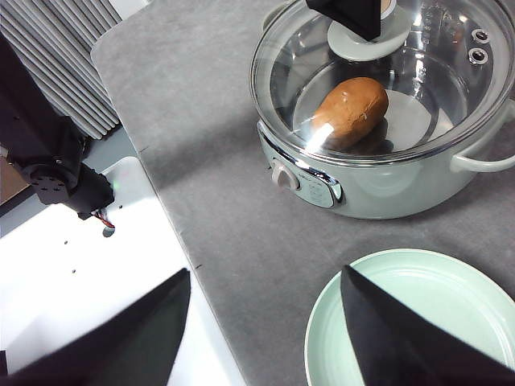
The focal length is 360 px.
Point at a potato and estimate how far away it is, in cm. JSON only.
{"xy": [350, 111], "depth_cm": 37.1}
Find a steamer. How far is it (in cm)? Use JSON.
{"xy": [378, 161], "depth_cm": 30.1}
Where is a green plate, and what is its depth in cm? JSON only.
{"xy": [444, 299], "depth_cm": 35.8}
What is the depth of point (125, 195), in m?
0.537
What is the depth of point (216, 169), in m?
0.513
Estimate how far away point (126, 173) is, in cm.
55.6
